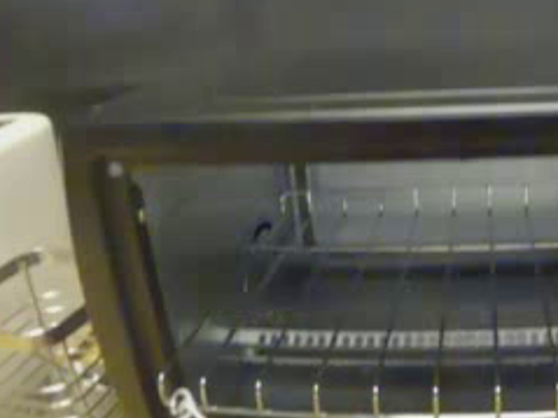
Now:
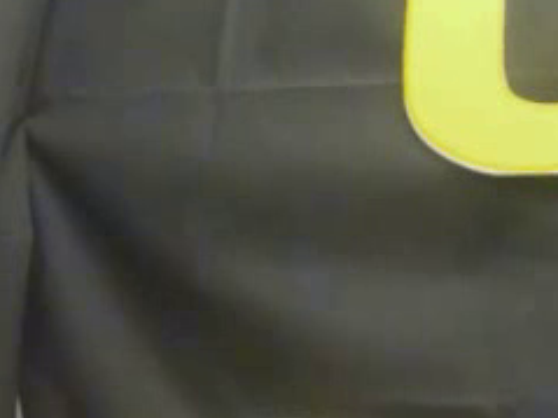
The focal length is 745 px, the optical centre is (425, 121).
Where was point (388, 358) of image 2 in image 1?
[91, 15]
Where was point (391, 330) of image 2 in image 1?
out of view
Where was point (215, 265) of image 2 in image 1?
out of view
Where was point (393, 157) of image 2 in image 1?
out of view
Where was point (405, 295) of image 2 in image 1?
out of view
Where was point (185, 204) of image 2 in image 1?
out of view
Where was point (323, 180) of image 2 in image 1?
out of view
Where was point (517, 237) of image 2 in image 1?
out of view
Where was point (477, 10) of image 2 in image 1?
out of view
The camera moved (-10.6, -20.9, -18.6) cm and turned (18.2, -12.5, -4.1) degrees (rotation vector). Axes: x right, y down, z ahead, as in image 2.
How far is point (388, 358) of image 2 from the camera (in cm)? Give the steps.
In image 1: (91, 15)
Lens distortion: too large to triangulate
Depth ≈ 81.6 cm
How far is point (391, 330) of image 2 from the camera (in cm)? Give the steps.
In image 1: out of view, so can't triangulate
Depth ≈ 82.1 cm
